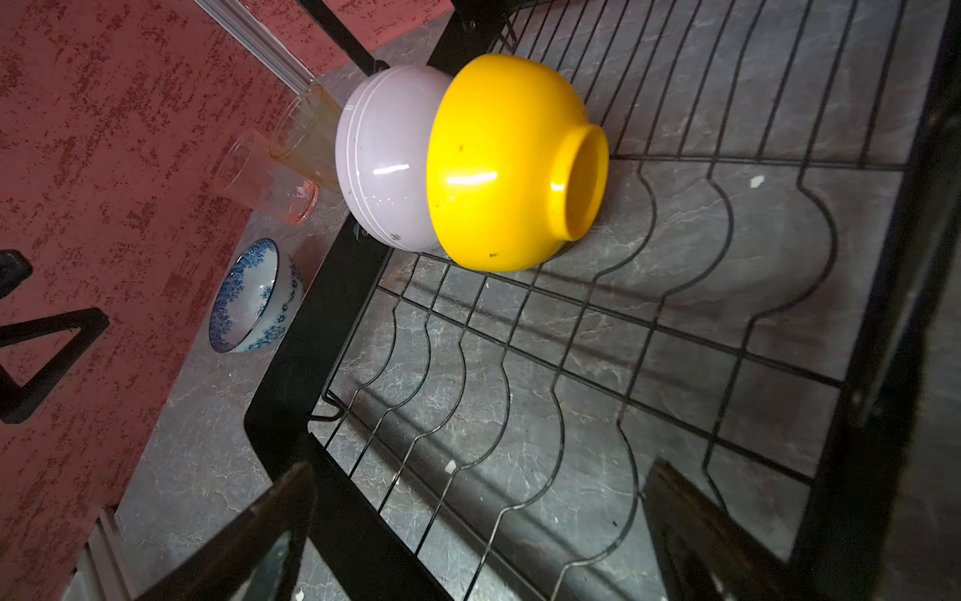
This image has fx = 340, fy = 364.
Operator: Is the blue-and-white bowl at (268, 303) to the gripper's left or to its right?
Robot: Left.
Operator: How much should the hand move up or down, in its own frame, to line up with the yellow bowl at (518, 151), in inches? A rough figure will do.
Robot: Up by 3 inches.
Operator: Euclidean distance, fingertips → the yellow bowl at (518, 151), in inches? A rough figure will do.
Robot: 5 inches.
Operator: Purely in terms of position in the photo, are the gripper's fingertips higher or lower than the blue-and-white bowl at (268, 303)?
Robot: Lower.
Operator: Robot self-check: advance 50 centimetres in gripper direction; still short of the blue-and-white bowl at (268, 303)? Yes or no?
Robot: No.
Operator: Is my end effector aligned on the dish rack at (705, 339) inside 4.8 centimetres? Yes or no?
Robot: No.
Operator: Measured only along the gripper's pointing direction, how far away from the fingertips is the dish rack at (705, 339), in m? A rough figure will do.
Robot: 0.08 metres.
